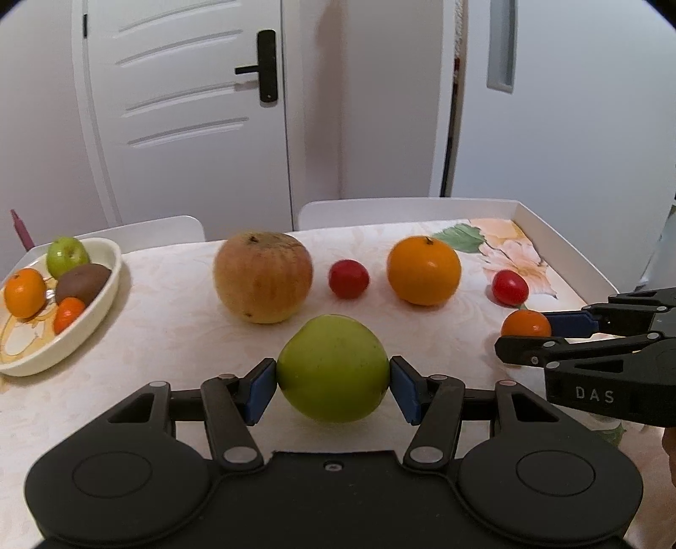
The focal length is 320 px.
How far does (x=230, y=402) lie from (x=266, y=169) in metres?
1.150

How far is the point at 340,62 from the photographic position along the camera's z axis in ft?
2.856

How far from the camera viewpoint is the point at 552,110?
33.1 cm

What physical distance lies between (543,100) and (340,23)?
0.832 meters

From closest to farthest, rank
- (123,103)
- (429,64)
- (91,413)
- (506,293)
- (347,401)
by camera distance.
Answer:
(347,401) → (91,413) → (506,293) → (429,64) → (123,103)

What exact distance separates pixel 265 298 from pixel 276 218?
1096 millimetres

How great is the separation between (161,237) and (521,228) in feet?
1.397

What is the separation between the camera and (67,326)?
7.11 inches

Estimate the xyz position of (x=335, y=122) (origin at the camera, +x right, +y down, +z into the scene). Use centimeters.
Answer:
(0.1, -61.4, 102.2)

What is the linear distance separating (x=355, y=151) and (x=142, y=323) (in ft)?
2.572

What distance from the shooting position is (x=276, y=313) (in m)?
0.211

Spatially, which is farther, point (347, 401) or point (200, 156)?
point (200, 156)

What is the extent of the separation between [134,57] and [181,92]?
0.265 meters

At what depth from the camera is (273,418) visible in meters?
0.173

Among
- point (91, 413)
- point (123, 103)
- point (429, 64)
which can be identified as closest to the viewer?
point (91, 413)

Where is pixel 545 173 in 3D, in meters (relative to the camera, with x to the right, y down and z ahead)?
(0.337, -0.192, 0.399)

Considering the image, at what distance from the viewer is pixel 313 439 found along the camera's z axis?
163mm

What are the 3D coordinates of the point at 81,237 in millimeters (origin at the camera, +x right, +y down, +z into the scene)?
(-302, -66, 283)

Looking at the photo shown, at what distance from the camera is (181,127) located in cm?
93.4

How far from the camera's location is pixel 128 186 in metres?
1.021

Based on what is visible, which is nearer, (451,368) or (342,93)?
(451,368)

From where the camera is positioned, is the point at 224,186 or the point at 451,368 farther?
the point at 224,186

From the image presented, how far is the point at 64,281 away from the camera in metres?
0.208
